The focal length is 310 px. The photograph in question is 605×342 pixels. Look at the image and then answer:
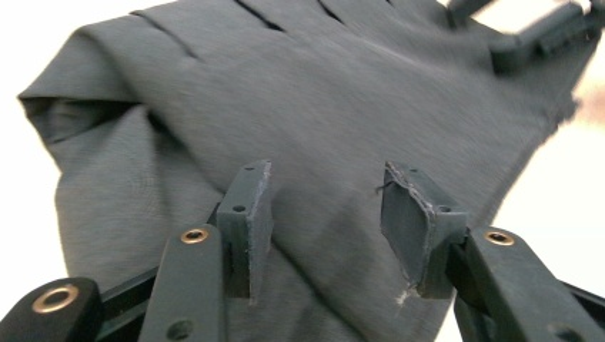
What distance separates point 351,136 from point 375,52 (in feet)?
0.27

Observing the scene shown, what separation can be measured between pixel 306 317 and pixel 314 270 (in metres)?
0.02

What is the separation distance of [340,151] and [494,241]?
11.5cm

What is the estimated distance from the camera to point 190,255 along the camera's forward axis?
62mm

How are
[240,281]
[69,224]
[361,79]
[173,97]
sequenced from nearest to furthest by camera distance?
[240,281] < [69,224] < [173,97] < [361,79]

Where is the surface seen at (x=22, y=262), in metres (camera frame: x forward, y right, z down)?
(0.134, -0.123, 0.040)

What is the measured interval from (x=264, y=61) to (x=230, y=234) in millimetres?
146

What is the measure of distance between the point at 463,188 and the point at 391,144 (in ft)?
0.16

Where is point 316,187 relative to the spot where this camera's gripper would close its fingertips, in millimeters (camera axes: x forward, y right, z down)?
(48, -3, 1)

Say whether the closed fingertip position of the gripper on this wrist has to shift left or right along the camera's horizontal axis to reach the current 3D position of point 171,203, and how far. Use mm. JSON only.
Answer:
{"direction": "left", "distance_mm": 70}

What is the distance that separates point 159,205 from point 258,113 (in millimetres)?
71

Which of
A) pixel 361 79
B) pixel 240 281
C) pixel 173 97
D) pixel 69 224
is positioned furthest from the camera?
pixel 361 79

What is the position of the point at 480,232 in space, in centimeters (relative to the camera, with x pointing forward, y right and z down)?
(7.0, 4.0, 1.4)

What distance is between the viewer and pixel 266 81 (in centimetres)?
18.6

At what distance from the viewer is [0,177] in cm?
15.4

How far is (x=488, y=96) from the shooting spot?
229 mm

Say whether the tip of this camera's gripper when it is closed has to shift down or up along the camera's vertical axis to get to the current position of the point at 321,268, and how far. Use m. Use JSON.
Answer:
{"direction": "down", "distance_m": 0.034}

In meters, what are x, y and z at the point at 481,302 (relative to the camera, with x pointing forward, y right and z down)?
(0.064, 0.037, 0.027)

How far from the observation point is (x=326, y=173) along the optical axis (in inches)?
6.51

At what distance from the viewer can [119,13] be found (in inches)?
9.35

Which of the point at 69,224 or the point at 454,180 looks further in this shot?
the point at 454,180

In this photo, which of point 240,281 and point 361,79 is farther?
point 361,79

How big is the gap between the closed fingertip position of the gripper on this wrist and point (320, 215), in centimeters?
3.9

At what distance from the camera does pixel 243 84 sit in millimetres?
179

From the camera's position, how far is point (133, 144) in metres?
0.16

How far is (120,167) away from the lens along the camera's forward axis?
5.77 inches
